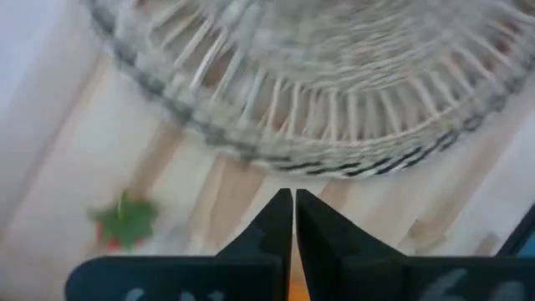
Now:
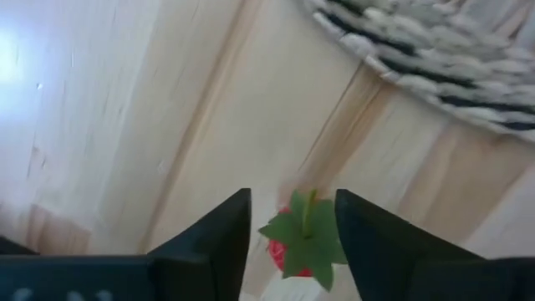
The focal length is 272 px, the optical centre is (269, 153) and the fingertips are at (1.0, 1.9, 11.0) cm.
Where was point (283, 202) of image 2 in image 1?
[115, 199]
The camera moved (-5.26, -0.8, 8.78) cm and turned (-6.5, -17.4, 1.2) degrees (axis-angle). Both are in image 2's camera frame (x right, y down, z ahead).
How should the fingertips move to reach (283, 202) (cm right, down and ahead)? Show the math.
Match in image 1: (115, 199)
Lens distortion: small
Without the rotation = (115, 199) rotated by (6.5, 17.4, -1.2) degrees = (212, 166)
Disparity in x = 212 - 283 = -71 px
Pixels from centre = 212 - 269 = -57 px
Depth = (focal length · move right - pixels from centre · move ahead) / disparity = (272 · (-5.26) - (-57) · 8.78) / (-71) = (-1430.72 - (-500.46)) / (-71) = -930.26 / (-71) = 13.1 cm
Right of the camera = (x - centre x) · depth / focal length = (283 - 269) · 13.1 / 272 = 0.7 cm
Down from the camera = (y - centre y) · depth / focal length = (202 - 153) · 13.1 / 272 = 2.4 cm
From the fingertips = (right, down, depth) - fingertips = (0.7, 2.4, 13.1) - (1.0, 1.9, 11.0) = (-0.3, 0.5, 2.1) cm
Between the fingers? no
